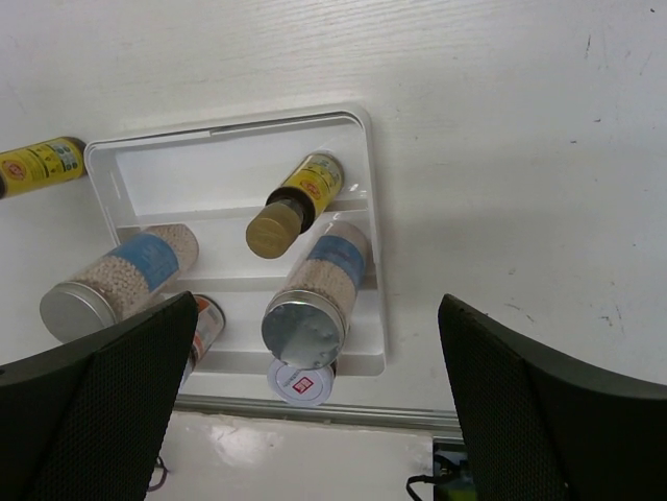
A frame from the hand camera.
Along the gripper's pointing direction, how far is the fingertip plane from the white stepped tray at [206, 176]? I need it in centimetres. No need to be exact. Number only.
24
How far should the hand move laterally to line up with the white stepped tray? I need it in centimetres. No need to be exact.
12 to the left
